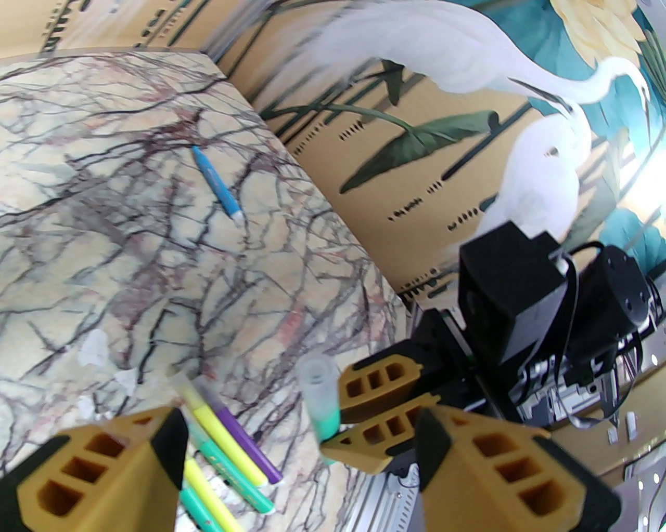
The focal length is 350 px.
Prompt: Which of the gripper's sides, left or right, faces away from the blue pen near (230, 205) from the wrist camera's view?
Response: Right

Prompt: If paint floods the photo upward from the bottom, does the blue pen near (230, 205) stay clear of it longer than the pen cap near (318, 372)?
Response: Yes

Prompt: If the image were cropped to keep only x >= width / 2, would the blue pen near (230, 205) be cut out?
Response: Yes

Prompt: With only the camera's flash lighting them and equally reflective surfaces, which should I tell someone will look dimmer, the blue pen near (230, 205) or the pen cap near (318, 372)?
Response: The blue pen

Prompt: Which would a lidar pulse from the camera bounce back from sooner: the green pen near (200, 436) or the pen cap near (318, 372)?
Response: The pen cap

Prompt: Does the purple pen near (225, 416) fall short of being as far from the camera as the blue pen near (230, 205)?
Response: Yes

